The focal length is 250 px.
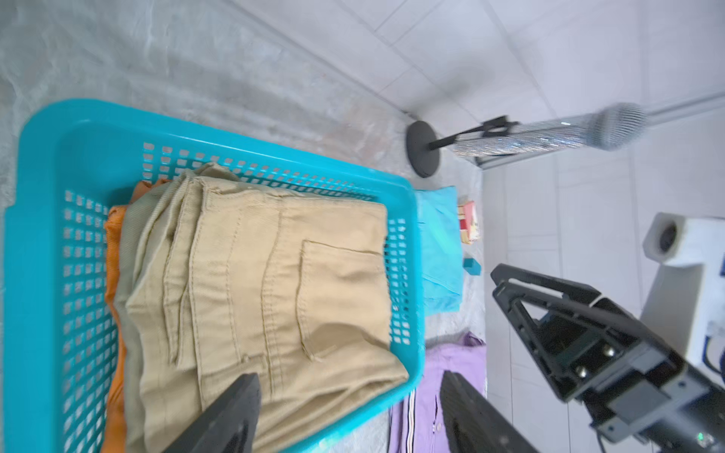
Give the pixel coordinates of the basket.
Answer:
(39, 196)

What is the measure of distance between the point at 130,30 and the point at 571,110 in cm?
71.2

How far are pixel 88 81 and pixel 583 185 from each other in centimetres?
88.6

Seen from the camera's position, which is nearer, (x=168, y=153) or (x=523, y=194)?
(x=168, y=153)

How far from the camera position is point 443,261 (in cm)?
50.8

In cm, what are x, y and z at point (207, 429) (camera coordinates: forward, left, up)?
(6.1, 3.6, -4.5)

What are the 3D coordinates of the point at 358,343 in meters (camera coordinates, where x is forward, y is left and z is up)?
(0.287, -0.001, -0.121)

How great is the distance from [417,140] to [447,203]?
5.32 inches

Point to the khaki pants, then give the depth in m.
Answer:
(275, 275), 0.251 m

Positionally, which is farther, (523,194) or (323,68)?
(523,194)

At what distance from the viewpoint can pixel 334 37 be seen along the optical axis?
14.67 inches

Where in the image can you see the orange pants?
[113,275]

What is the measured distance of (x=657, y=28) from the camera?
0.34 meters

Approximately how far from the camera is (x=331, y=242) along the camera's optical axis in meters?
0.29

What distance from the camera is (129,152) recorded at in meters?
0.18

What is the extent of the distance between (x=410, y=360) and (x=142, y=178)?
0.35 metres

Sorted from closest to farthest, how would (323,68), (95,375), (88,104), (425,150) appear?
(88,104) < (95,375) < (323,68) < (425,150)

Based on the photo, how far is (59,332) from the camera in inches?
5.48

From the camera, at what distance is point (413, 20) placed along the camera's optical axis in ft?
1.13

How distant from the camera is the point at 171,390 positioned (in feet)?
0.59
